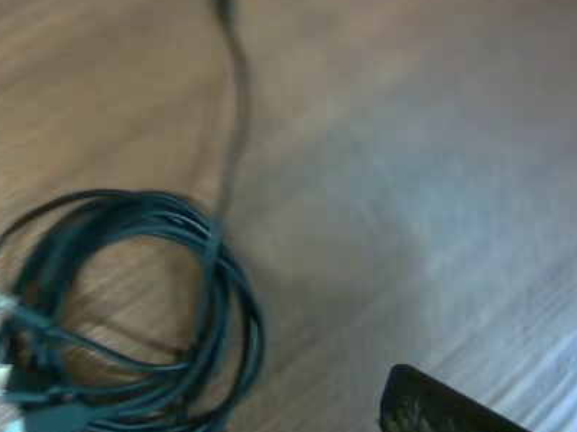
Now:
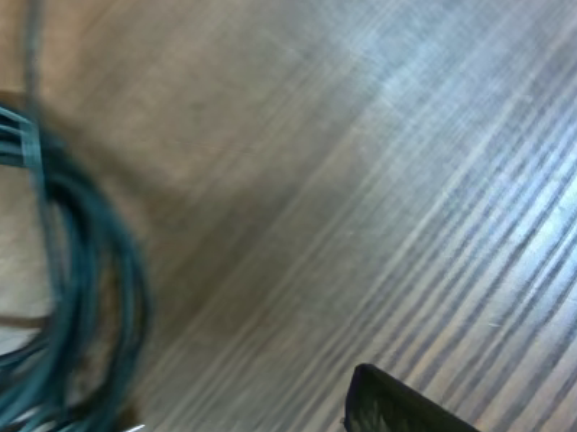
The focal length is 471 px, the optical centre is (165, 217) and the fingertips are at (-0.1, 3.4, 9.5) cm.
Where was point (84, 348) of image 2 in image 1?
[210, 378]
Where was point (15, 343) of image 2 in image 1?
[158, 360]
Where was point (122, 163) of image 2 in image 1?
[256, 262]
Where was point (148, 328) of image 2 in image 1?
[255, 377]
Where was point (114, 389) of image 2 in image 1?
[228, 408]
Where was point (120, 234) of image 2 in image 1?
[248, 308]
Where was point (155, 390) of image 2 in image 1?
[238, 420]
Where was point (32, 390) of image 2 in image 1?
[170, 395]
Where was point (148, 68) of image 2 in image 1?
[281, 208]
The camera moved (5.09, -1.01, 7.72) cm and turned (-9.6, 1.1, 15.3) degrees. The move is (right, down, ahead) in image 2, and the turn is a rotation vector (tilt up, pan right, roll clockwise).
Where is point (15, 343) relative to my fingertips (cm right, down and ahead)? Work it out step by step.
Same point in image 1: (158, 360)
Lens distortion: small
Corrected for the turn = (158, 360) rotated by (9.6, -1.1, -15.3) degrees = (176, 276)
Parallax in x = 176 - 15 = 161 px
Pixels from centre = 176 - 165 = 11 px
Depth = (focal length * move right - pixels from centre * move ahead) / parallax = (471 * 5.09 - 11 * 7.72) / 161 = (2397.39 - 84.92) / 161 = 2312.47 / 161 = 14.4 cm
Right of the camera = (x - centre x) * depth / focal length = (15 - 165) * 14.4 / 471 = -4.6 cm
Down from the camera = (y - centre y) * depth / focal length = (343 - 217) * 14.4 / 471 = 3.9 cm
Offset = (right, down, depth) - fingertips = (-4.6, 3.9, 14.4) - (-0.1, 3.4, 9.5) = (-4.5, 0.5, 4.9) cm
If I closed now, would that point be between the fingertips? no
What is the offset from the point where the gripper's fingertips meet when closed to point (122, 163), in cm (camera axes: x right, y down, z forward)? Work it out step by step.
Same point in image 1: (256, 262)
Lens distortion: small
Corrected for the turn = (256, 262) rotated by (9.6, -1.1, -15.3) degrees = (245, 159)
Parallax in x = 245 - 122 = 123 px
Pixels from centre = 245 - 165 = 80 px
Depth = (focal length * move right - pixels from centre * move ahead) / parallax = (471 * 5.09 - 80 * 7.72) / 123 = (2397.39 - 617.6) / 123 = 1779.79 / 123 = 14.5 cm
Right of the camera = (x - centre x) * depth / focal length = (122 - 165) * 14.5 / 471 = -1.3 cm
Down from the camera = (y - centre y) * depth / focal length = (163 - 217) * 14.5 / 471 = -1.7 cm
Offset = (right, down, depth) - fingertips = (-1.3, -1.7, 14.5) - (-0.1, 3.4, 9.5) = (-1.2, -5.1, 5.0) cm
If I closed now, would that point be between the fingertips? no
